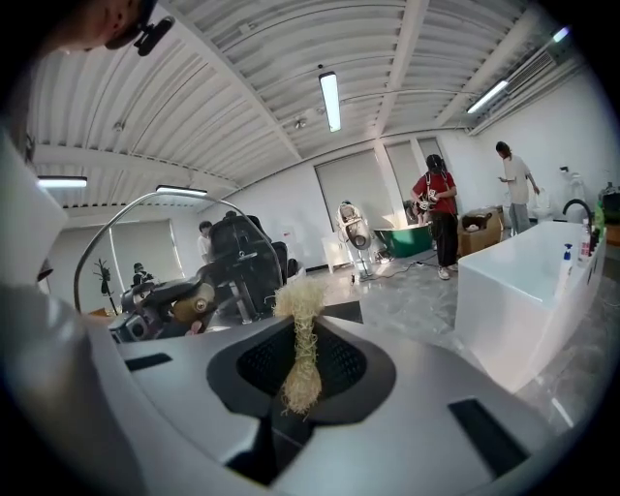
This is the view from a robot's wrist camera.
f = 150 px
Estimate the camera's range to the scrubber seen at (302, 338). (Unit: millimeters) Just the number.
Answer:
90
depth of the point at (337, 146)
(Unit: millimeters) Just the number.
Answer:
2962
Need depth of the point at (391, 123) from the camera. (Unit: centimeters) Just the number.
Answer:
241.8
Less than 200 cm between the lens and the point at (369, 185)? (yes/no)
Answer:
no
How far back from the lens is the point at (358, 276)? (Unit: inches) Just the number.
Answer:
93.0
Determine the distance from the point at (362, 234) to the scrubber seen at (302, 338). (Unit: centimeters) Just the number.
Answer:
206.7
